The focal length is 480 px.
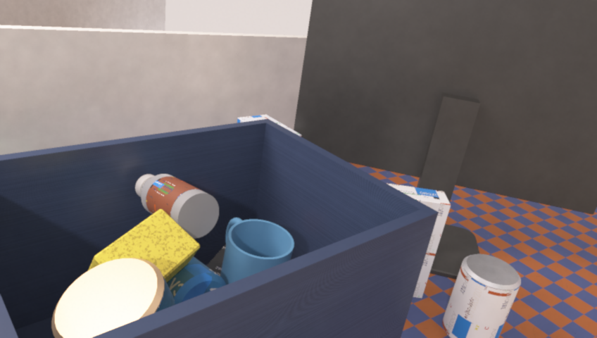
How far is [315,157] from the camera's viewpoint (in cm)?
61.5

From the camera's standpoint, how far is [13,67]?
2.241 feet

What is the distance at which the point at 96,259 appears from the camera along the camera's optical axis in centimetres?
41.3

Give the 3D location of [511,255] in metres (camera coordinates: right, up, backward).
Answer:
(0.390, -0.159, -0.870)

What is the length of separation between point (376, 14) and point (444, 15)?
100 mm

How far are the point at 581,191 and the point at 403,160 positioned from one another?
11.17 inches

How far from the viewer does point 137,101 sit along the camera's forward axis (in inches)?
31.68

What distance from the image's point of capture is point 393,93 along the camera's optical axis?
2.500 ft

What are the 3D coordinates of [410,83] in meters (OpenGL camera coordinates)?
(0.176, 0.135, -0.751)

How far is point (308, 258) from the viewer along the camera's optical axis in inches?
15.48

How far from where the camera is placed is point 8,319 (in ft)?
0.96

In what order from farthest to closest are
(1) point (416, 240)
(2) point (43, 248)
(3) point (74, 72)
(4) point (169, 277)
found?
(3) point (74, 72), (2) point (43, 248), (1) point (416, 240), (4) point (169, 277)

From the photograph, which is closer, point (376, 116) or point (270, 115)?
point (376, 116)

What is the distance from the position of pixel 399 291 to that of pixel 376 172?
626 millimetres

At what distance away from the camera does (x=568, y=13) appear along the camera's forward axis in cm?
66.8

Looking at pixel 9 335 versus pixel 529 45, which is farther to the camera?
pixel 529 45

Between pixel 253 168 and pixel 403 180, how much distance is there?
0.51 metres

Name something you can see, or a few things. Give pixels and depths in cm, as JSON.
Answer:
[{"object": "can", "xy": [481, 298], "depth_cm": 60.0}, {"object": "monitor", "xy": [458, 98], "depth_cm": 72.5}, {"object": "bottle", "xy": [179, 203], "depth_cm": 48.1}]
